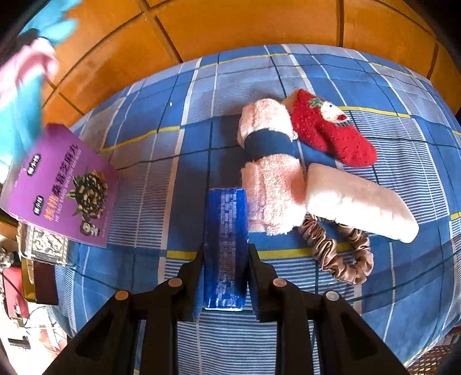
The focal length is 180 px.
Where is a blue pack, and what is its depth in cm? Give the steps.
Location: (226, 245)
Edges: (203, 249), (248, 250)
Apparent size = √((248 − 203)² + (250 − 249)²) = 45 px
Real size ≈ 2.7 cm
Depth = focal length × real size / apparent size = 180 × 2.7 / 45 = 10.8 cm
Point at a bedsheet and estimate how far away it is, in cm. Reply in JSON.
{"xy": [179, 161], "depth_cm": 19.3}
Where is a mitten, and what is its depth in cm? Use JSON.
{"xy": [334, 133], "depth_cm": 12.6}
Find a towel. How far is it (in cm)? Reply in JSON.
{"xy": [271, 179], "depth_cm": 11.9}
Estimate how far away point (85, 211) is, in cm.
14.8
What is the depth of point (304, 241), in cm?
13.0
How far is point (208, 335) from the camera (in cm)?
12.0
